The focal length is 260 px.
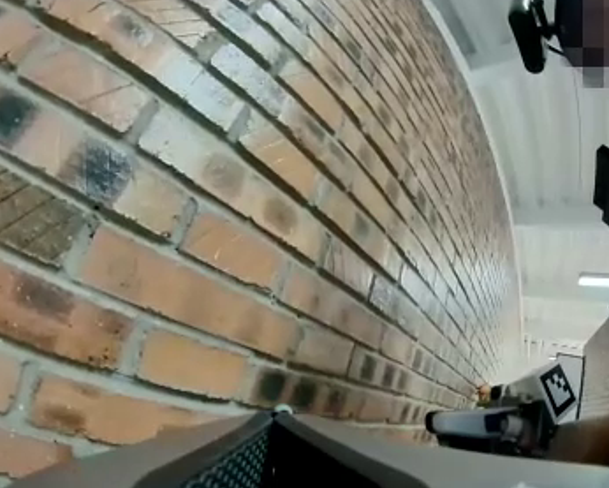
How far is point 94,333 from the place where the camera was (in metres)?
0.157

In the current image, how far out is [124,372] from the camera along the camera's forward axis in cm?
16.8

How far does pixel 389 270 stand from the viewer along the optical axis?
1.485ft

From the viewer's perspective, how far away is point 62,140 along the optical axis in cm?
15.2

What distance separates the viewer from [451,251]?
0.702m

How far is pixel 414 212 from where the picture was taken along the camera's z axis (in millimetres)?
536

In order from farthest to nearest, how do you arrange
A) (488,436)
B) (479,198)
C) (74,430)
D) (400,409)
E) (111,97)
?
(479,198), (400,409), (488,436), (111,97), (74,430)

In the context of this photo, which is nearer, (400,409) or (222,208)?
(222,208)

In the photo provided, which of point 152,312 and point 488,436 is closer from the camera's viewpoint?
point 152,312

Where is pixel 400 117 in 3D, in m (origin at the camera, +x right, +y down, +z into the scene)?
(0.200, -0.264, 0.531)

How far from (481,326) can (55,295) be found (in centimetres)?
133.8

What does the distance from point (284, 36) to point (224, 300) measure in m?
0.351

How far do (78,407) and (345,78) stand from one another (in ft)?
1.756

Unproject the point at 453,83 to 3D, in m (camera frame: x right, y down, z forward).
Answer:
(0.578, -0.626, 0.920)

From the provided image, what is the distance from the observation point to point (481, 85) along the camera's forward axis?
1.348m

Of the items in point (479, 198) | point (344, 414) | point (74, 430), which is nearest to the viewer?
point (74, 430)

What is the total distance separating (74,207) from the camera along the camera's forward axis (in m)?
0.157

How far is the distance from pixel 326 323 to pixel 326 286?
49 millimetres

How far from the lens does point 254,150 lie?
27.6 centimetres

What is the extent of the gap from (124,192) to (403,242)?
1.493 feet

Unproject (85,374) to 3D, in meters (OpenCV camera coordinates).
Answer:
(-0.167, 0.097, 0.147)

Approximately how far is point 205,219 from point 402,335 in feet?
1.395

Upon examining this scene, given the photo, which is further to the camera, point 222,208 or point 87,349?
point 222,208
